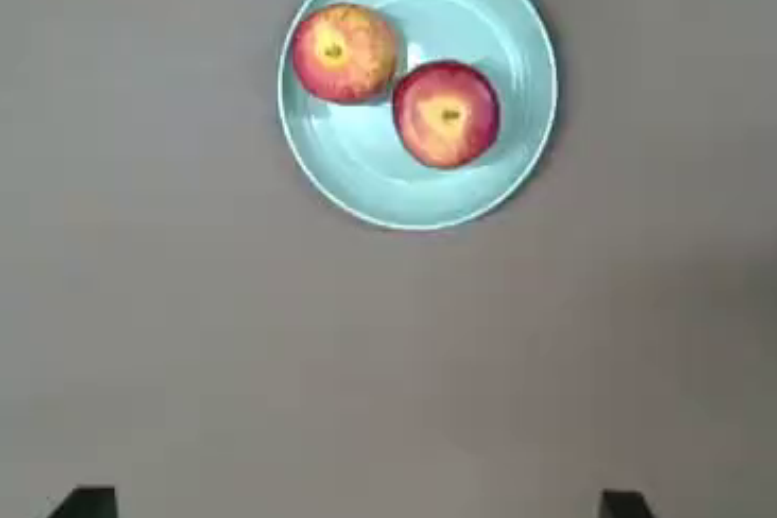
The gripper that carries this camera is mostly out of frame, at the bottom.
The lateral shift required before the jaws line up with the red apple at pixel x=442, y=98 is 2.5 centimeters right.
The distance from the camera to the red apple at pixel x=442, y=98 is 54.1 centimeters.
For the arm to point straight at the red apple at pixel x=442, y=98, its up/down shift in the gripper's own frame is 9.1 centimeters up.
